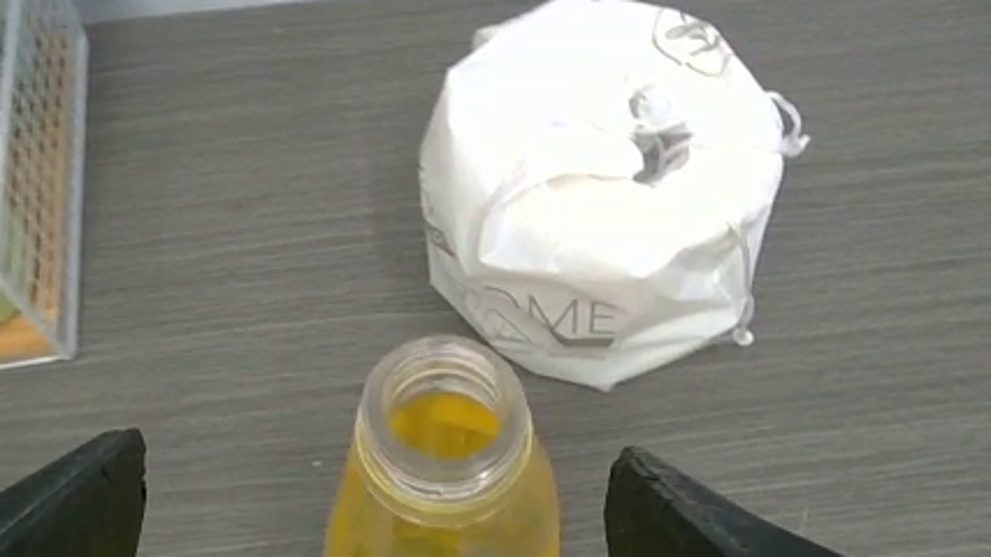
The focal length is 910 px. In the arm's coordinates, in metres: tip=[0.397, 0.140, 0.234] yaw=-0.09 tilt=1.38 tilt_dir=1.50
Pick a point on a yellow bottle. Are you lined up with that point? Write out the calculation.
Yellow bottle: pixel (442, 534)
Going straight down, the gripper lands at: (388, 526)
Gap right in the image ≈ 0.010 m
Gap up in the image ≈ -0.001 m
Image right, in the arm's axes = (cos(yaw), sin(yaw)) = (cos(-0.09), sin(-0.09)) = (0.996, -0.090)
Image up, in the arm's axes = (-sin(yaw), cos(yaw)) = (0.090, 0.996)
Move = gap right × image right + gap up × image up = 0.010 × (0.996, -0.090) + (-0.001) × (0.090, 0.996) = (0.010, -0.002) m
New position = tip + move = (0.397, 0.140) + (0.010, -0.002) = (0.407, 0.138) m
Length of the move = √(0.010² + (-0.002)²) = 0.010 m
Lined up (within 0.02 m)? 0.010 < 0.02, so yes
